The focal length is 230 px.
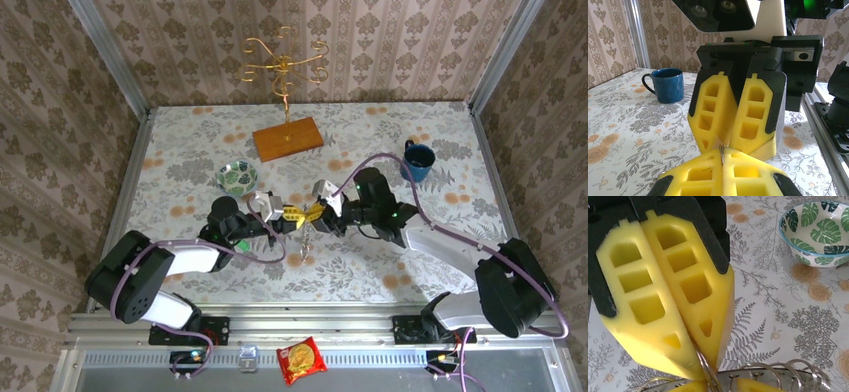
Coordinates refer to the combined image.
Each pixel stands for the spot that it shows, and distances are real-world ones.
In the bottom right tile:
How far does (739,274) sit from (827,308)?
13.2cm

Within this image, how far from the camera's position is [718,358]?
83 mm

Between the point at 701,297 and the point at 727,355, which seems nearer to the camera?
the point at 701,297

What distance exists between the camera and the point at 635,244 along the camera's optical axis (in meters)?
0.090

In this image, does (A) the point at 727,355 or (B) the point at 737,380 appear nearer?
(B) the point at 737,380

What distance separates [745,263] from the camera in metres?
0.361

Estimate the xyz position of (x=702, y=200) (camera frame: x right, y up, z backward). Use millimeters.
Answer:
(-9, 54, -135)

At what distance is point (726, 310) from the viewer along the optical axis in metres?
0.086

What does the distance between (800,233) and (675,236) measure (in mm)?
309

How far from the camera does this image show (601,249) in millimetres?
88

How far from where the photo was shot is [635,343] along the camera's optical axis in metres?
0.078

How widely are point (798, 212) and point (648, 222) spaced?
0.310 m

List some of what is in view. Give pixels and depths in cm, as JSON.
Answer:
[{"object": "leaf-patterned bowl", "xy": [827, 227], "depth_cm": 35.6}]

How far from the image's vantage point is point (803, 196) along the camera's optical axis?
46.5cm

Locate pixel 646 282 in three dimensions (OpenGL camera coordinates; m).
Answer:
(-0.028, 0.004, -0.090)

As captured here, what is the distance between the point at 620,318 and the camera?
7.9 cm

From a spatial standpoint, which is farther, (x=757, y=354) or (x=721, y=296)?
(x=757, y=354)

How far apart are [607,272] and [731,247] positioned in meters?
0.321
